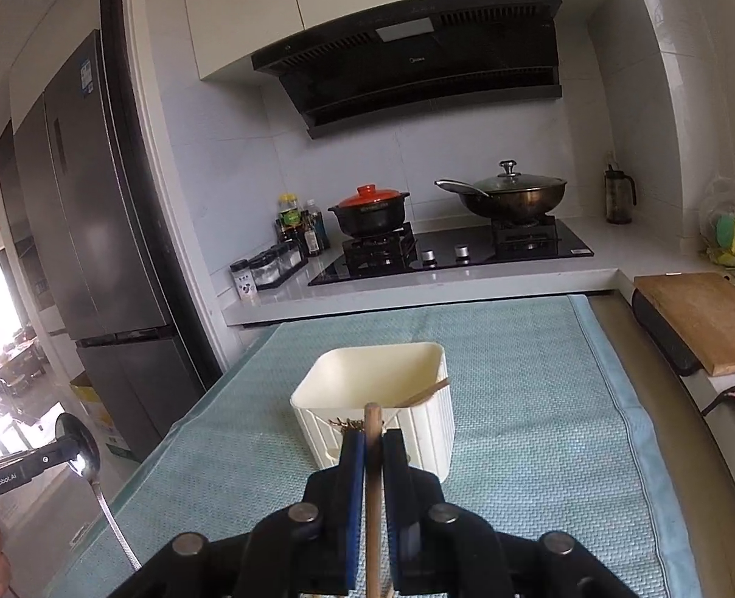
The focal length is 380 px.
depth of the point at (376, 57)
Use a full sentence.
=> The camera is separated from the point at (376, 57) by 995 mm.
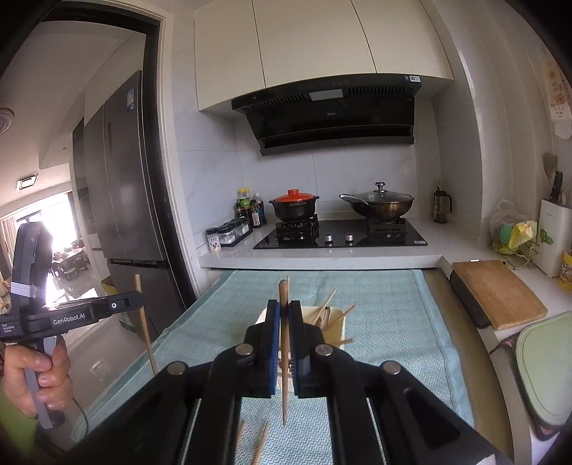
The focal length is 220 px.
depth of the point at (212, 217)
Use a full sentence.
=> The camera is separated from the point at (212, 217) by 1096 mm.
